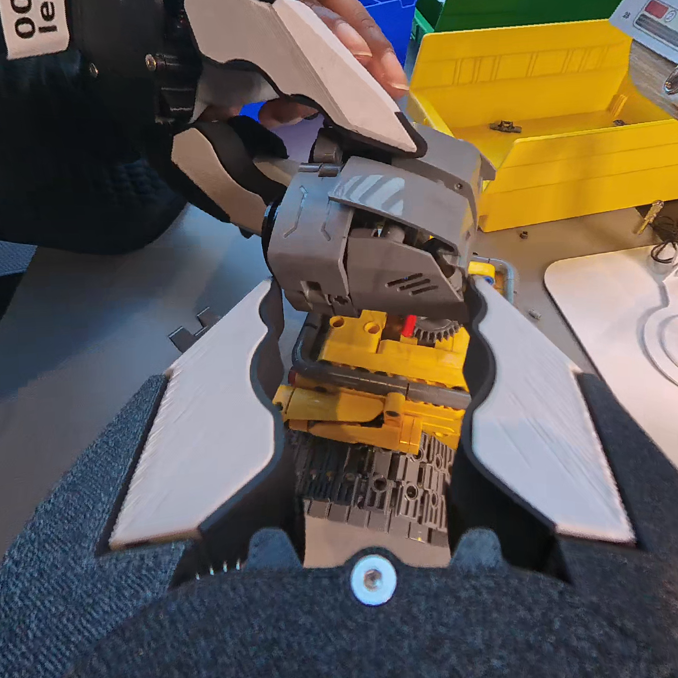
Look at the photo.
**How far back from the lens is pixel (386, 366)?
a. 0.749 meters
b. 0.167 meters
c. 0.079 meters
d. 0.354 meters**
b.

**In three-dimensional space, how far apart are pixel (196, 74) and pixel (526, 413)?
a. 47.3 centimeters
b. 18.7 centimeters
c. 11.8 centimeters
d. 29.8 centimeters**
b.

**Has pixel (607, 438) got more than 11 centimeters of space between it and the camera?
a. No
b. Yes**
a.

